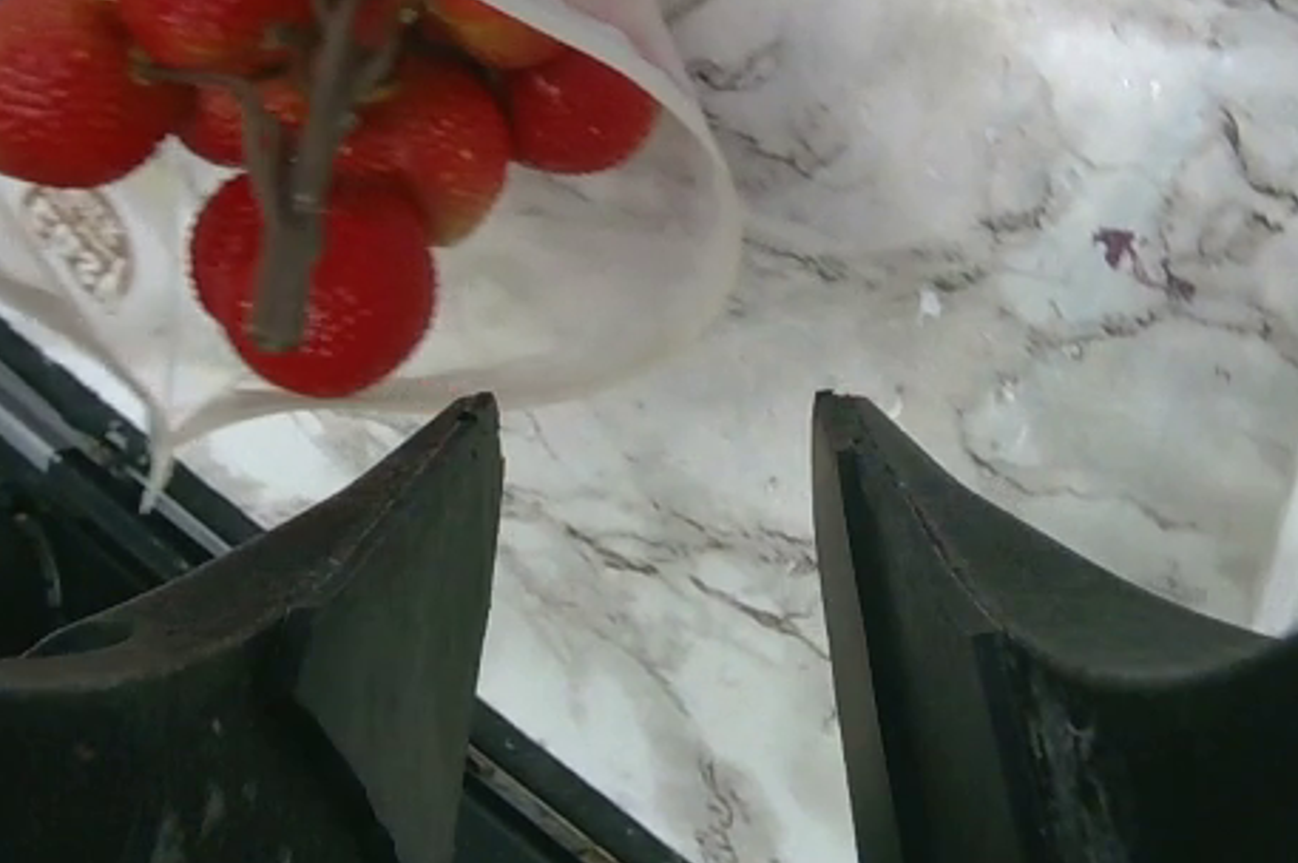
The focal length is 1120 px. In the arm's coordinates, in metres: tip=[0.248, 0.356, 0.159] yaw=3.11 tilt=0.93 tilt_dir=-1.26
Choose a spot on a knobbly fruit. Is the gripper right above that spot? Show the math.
Knobbly fruit: pixel (35, 95)
Where the gripper would land: (917, 347)
Error right in the picture: about -0.114 m
Error up in the picture: about 0.052 m
Picture right, in the arm's axes = (cos(yaw), sin(yaw)) = (cos(3.11), sin(3.11)) = (-1.000, 0.032)
Picture up, in the arm's axes = (-sin(yaw), cos(yaw)) = (-0.032, -1.000)
Move = error right * picture right + error up * picture up = -0.114 * (-1.000, 0.032) + 0.052 * (-0.032, -1.000) = (0.112, -0.056) m
New position = tip + move = (0.248, 0.356) + (0.112, -0.056) = (0.360, 0.300) m
Distance to move = sqrt(0.112^2 + (-0.056)^2) = 0.125 m
Lined up (within 0.02 m)? 0.125 >= 0.02, so no
